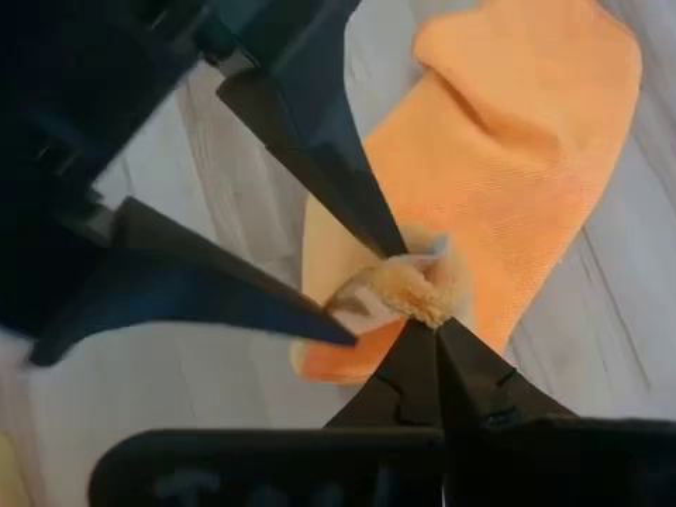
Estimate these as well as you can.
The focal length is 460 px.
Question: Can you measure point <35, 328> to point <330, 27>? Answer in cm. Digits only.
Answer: 8.2

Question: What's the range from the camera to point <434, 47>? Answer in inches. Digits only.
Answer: 11.7

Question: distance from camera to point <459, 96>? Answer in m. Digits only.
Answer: 0.298

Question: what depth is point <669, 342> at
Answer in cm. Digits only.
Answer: 26.6

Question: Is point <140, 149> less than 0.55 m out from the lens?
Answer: yes

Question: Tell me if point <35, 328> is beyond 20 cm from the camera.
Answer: no

